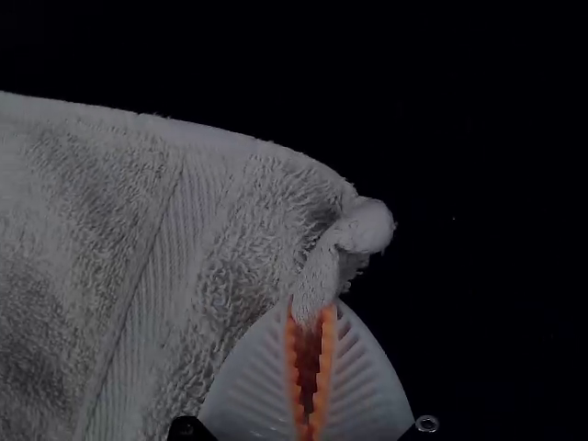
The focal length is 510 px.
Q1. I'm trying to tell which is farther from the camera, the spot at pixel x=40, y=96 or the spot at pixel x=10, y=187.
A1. the spot at pixel x=40, y=96

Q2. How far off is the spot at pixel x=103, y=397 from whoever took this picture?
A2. approx. 120 mm

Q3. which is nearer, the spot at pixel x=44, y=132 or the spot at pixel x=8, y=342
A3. the spot at pixel x=8, y=342

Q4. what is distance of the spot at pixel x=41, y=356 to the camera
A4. approx. 126 mm

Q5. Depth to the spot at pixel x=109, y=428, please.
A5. approx. 117 mm

